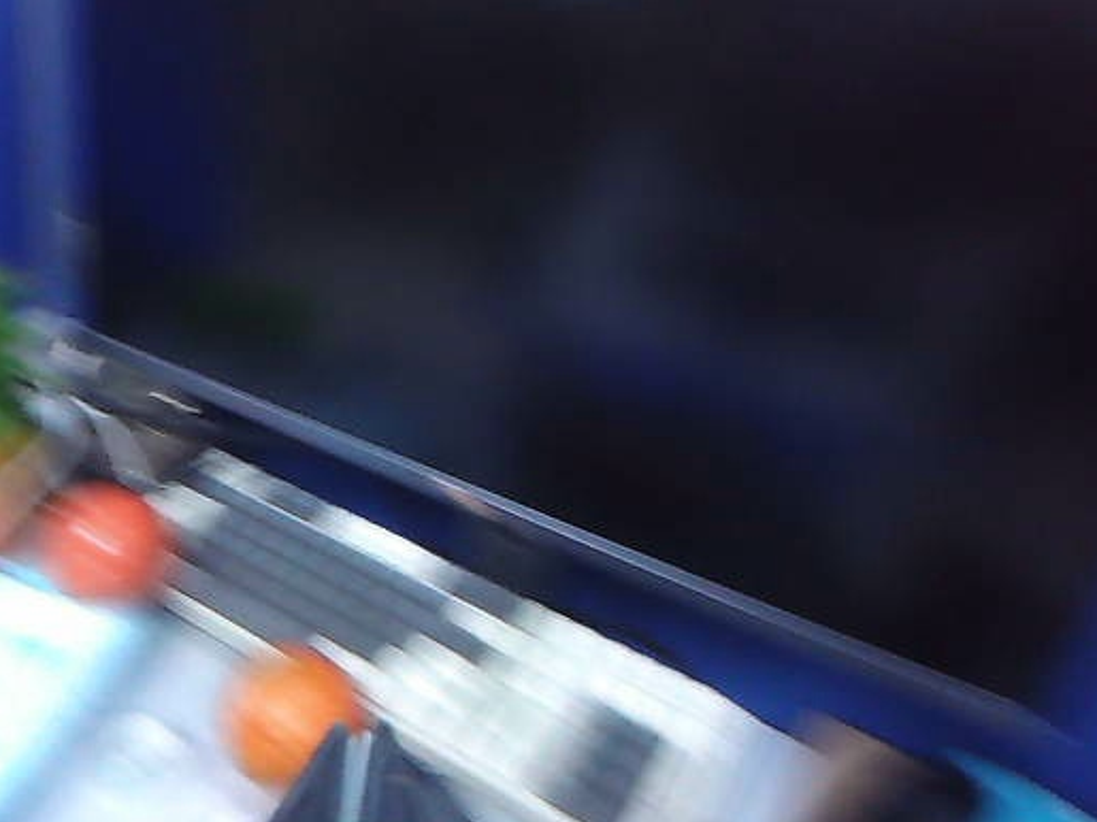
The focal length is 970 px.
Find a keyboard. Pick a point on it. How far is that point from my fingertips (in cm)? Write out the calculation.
Where the fingertips would meet: pixel (358, 742), depth ≈ 9.6 cm
Keyboard: pixel (595, 740), depth ≈ 58.3 cm
Forward = object depth - fingertip depth = 58.3 - 9.6 = 48.7 cm
Right of the fingertips ≈ 9.7 cm
Down from the fingertips ≈ 18.8 cm
Straight-line distance = sqrt(forward^2 + right^2 + down^2) = sqrt(48.7^2 + 9.7^2 + 18.8^2) = 53.1 cm
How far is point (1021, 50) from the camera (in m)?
0.364
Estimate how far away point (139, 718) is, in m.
0.585
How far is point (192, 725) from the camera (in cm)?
60.0
